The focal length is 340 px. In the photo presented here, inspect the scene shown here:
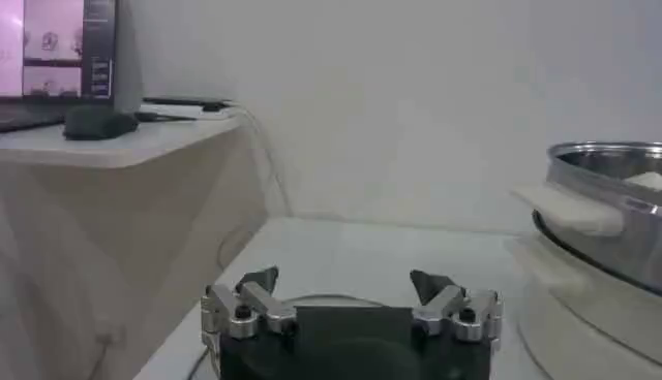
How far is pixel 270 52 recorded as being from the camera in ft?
2.11

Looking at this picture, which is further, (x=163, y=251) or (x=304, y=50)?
(x=163, y=251)

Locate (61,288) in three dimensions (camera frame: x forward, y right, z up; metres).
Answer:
(0.892, -0.713, -0.248)

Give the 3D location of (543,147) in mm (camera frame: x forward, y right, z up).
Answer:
(602, 375, 84)

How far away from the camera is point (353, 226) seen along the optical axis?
0.68 m

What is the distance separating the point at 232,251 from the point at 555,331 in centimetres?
62.3

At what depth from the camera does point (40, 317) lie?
93.4 cm

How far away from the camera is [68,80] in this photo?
67.4 cm

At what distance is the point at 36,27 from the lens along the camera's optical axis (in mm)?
685

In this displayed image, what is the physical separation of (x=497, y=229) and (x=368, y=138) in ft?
0.99

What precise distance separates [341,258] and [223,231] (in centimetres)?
32.6

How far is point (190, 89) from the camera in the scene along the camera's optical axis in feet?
2.27

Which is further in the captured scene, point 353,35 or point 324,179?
point 324,179

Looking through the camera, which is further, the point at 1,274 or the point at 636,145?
the point at 1,274

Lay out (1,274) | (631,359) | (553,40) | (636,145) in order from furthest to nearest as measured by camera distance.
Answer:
1. (1,274)
2. (553,40)
3. (636,145)
4. (631,359)

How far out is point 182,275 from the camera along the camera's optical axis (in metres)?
0.81

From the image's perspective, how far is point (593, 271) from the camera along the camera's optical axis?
0.28m

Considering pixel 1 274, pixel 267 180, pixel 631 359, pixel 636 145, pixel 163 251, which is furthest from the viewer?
pixel 1 274

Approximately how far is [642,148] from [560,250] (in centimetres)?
20.8

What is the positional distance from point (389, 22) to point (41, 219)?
933 mm

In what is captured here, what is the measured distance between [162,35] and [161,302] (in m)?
0.61

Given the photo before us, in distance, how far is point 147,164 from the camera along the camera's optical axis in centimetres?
74.7

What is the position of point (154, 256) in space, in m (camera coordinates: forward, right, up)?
(0.812, -0.424, -0.148)
